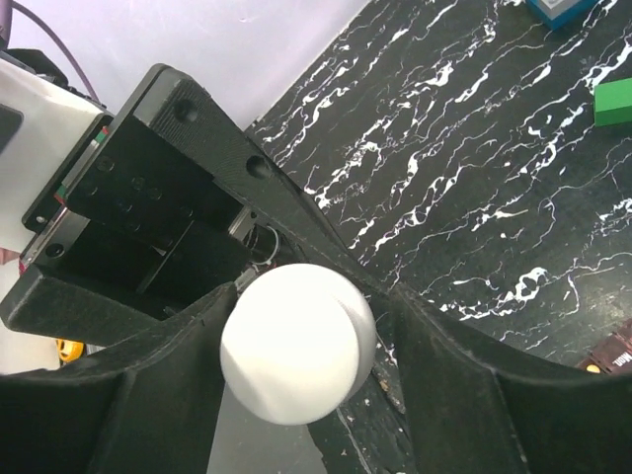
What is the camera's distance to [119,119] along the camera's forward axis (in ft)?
0.432

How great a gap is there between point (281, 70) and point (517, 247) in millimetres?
558

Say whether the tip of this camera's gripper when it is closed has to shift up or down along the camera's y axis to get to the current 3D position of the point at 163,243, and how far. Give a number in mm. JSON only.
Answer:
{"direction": "up", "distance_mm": 19}

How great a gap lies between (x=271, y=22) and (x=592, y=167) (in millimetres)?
558

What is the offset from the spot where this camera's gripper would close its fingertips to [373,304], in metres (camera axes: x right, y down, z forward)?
(0.078, 0.065, 0.370)

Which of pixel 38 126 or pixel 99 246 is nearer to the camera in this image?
pixel 38 126

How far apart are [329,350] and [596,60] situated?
52.4 centimetres

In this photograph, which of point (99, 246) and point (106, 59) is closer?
point (99, 246)

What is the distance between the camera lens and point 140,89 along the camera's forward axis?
0.132 meters

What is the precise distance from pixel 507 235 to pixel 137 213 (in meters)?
0.417

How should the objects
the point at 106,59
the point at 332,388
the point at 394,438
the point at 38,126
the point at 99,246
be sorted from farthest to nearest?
1. the point at 106,59
2. the point at 394,438
3. the point at 99,246
4. the point at 38,126
5. the point at 332,388

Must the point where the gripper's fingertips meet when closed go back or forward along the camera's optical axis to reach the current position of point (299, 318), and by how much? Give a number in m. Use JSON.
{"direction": "back", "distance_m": 0.043}

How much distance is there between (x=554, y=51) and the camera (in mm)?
474

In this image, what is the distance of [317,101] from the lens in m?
0.685

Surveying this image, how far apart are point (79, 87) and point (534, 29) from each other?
0.678 m

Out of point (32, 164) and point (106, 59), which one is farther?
point (106, 59)

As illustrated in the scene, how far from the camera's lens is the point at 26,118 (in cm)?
12.4

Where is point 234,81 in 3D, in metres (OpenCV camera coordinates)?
(-0.156, -0.304, 0.735)

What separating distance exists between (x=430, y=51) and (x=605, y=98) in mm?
259

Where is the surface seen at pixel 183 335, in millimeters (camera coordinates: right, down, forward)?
(-32, 23, 93)

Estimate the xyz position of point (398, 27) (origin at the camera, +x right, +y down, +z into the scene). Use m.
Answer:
(0.133, -0.348, 0.625)

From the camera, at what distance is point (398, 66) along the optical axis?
23.76 inches

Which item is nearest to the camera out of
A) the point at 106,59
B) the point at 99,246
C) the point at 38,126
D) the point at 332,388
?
the point at 332,388

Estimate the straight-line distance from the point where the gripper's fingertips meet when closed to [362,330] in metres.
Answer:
0.037

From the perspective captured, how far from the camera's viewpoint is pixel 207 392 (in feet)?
0.357

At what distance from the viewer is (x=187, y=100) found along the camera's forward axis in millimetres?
131

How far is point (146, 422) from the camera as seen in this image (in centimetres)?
7.0
